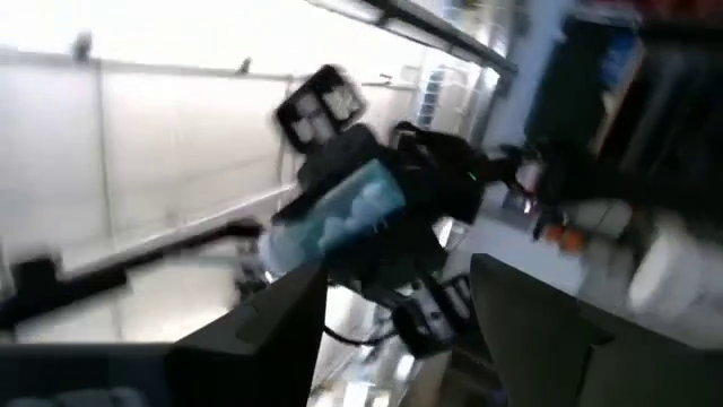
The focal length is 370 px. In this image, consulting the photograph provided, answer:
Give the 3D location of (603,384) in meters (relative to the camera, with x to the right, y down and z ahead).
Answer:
(0.037, 0.027, 0.055)

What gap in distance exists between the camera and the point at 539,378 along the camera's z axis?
0.07m

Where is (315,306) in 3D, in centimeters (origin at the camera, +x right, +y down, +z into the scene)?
(-1.1, 2.4, 8.8)

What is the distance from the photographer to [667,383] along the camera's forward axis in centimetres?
4.5

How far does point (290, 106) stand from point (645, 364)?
8.78 inches

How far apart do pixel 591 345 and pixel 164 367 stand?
2.38 inches

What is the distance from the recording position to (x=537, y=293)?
0.08 metres

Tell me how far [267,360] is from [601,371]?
0.05 metres

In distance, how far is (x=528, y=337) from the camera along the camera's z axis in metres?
0.07

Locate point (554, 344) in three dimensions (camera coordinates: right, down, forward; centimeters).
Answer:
(3.5, 2.5, 6.6)

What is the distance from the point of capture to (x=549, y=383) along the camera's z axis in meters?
0.07

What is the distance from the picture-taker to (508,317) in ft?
0.27

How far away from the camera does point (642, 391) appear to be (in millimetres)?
48

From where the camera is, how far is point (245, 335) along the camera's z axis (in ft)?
0.20

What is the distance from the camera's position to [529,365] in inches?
2.95
